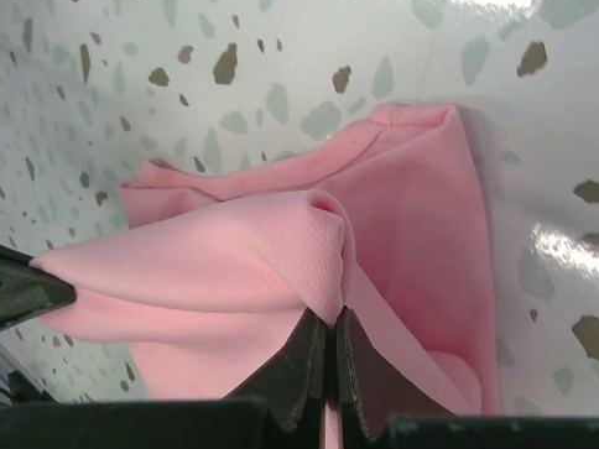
In this photo, of the pink cloth near (240, 262) and point (81, 204), the more distant one is point (81, 204).
Ranking point (72, 0) and point (251, 188) by depth, the farther comes out as point (72, 0).
Comparing point (98, 244) and point (550, 293), the smaller distance from the camera belongs to point (550, 293).
